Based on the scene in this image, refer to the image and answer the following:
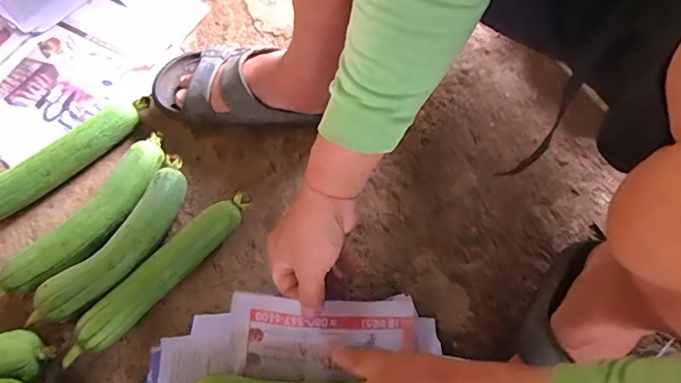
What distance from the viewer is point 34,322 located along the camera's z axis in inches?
19.91

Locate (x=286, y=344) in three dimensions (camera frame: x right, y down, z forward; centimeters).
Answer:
(-5.8, 16.4, 49.4)

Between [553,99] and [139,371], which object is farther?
[553,99]

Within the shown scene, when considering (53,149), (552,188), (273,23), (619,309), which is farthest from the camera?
(273,23)

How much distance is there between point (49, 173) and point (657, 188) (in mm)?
612

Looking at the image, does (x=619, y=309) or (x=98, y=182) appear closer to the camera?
(x=619, y=309)

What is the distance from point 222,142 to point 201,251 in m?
0.160

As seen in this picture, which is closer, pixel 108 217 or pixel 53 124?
pixel 108 217

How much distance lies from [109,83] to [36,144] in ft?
0.415

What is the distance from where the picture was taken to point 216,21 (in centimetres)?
70.9

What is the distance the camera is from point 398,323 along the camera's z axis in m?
0.500

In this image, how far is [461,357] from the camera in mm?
525

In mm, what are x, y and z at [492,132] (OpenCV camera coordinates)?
(215, -83, 650)

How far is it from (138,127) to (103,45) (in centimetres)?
16.7

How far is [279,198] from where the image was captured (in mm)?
596

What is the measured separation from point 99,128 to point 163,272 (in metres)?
0.211

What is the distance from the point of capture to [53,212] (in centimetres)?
58.1

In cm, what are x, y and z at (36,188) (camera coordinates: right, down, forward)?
(-37.0, -0.4, 56.0)

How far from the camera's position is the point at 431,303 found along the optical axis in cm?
54.2

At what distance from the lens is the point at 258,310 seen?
0.490 meters

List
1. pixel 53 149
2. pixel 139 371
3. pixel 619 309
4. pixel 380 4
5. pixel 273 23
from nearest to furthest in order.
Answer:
pixel 380 4
pixel 619 309
pixel 139 371
pixel 53 149
pixel 273 23

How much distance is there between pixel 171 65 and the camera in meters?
0.621

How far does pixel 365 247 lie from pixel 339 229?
14.3cm
